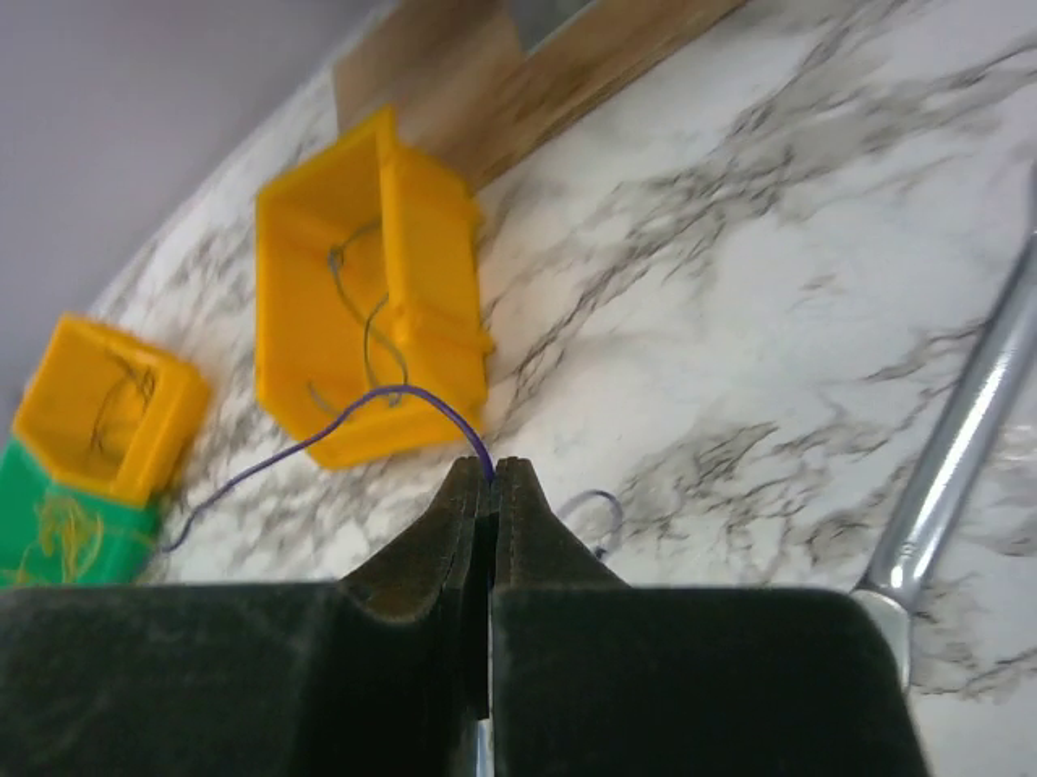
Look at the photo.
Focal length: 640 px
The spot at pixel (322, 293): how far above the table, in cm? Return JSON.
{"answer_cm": 4.5}
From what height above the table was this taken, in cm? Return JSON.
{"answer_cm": 28.3}
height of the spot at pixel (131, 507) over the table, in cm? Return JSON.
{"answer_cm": 3.3}
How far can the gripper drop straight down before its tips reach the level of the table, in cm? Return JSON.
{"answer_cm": 16.4}
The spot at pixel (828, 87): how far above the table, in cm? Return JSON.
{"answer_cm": 0.0}
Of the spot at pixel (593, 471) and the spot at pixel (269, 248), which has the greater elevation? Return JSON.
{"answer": "spot at pixel (269, 248)"}
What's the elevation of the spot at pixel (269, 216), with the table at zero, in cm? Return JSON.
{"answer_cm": 8.7}
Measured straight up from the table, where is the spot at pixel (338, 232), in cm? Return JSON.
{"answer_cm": 3.9}
